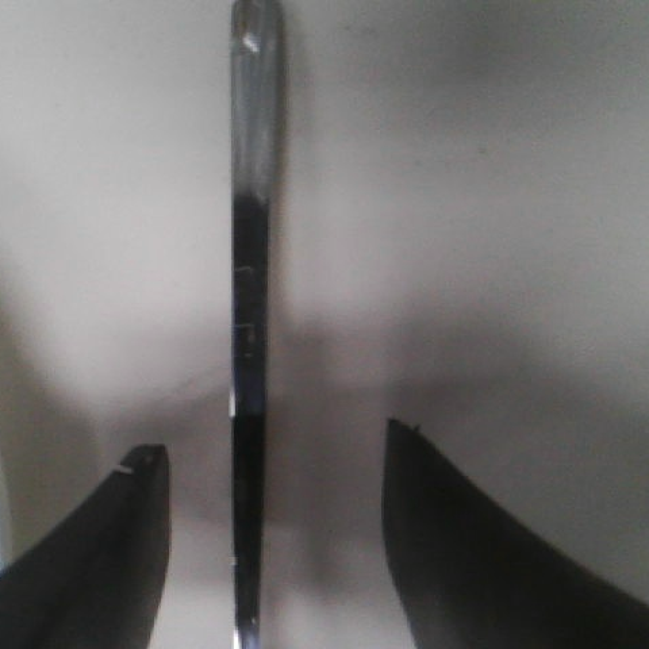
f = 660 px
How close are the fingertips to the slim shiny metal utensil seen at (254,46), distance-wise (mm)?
Approx. 83 mm

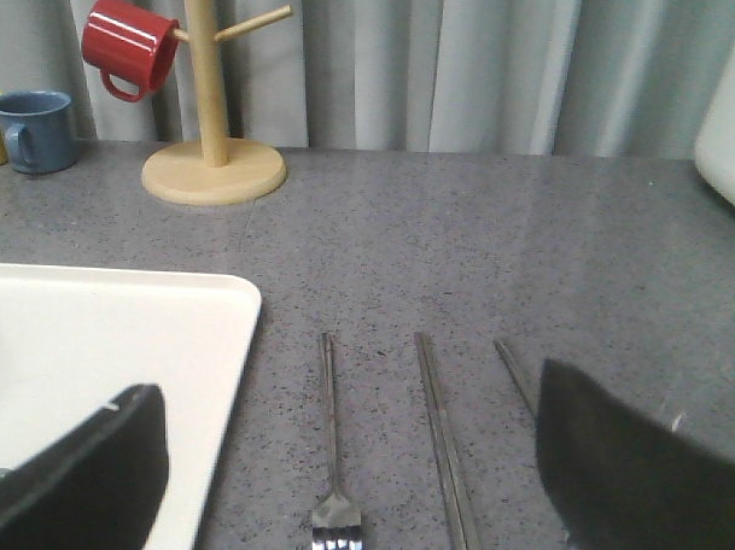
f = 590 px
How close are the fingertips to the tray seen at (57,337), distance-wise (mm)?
Approx. 350 mm

